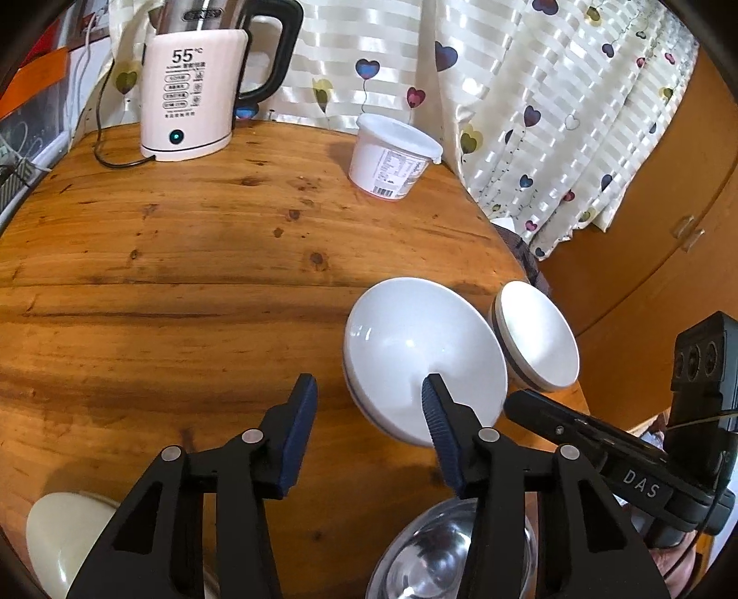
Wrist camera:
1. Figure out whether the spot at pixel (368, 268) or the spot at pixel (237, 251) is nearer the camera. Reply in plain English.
Going with the spot at pixel (237, 251).
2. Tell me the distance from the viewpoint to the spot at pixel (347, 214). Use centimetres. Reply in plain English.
Around 30.8 cm.
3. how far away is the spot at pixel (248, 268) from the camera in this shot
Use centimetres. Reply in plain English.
I'd estimate 22.0 cm.
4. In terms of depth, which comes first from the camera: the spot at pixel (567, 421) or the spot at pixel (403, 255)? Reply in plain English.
I'd say the spot at pixel (567, 421).
